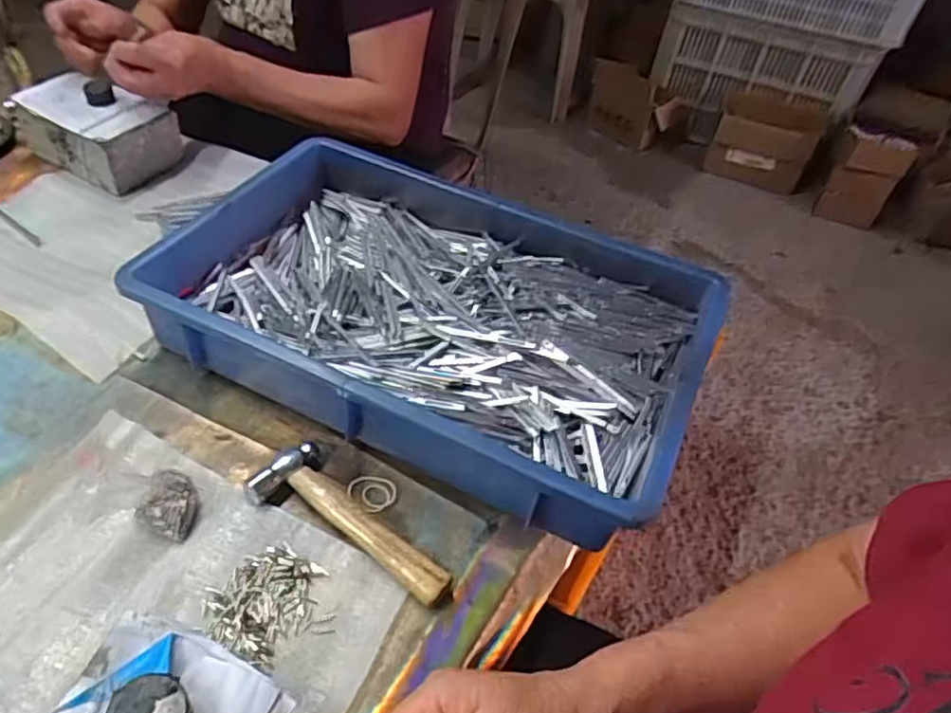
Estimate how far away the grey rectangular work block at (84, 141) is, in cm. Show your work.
Opposite edges: (8, 98), (178, 162)
Real size ≈ 20.3 cm
Size in the image = sqrt((178 - 8)^2 + (162 - 98)^2) = 182 px
Focal length ≈ 670 px
Distance from the camera = focal length * real size / size in the image = 670 * 20.3 / 182 = 74.7 cm
